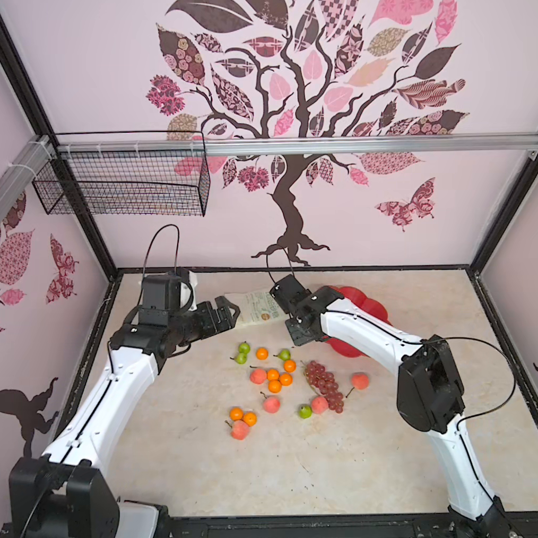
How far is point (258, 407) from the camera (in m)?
0.941
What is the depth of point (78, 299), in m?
1.076
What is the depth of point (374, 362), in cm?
102.5
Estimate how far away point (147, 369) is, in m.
0.545
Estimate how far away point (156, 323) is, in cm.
62.5
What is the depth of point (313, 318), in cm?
70.8
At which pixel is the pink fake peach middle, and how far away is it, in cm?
(271, 404), 90.6 cm
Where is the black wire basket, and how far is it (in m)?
(68, 188), 0.975 m
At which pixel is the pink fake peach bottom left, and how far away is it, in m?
(240, 430), 0.867 m
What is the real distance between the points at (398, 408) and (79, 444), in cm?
45.6
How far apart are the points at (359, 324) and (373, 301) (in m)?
0.488
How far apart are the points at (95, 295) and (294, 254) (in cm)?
62.4
